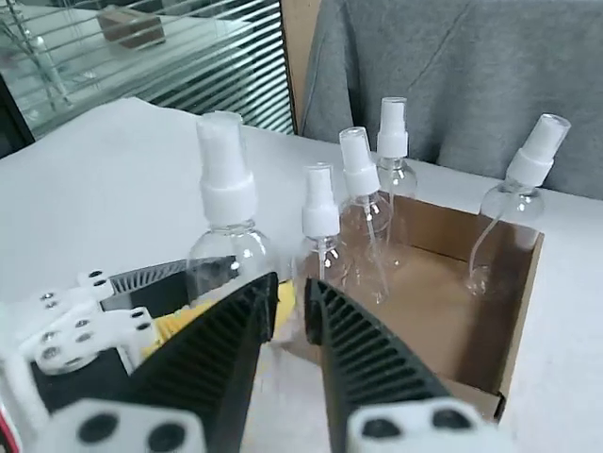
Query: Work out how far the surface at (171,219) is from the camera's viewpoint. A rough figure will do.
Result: 48 centimetres
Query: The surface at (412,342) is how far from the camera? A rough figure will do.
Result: 35 centimetres
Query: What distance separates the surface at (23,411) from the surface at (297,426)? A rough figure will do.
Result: 20 centimetres
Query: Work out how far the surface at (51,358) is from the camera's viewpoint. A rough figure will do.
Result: 14 centimetres
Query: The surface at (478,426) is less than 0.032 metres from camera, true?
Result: no
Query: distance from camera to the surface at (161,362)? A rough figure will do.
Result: 9 centimetres
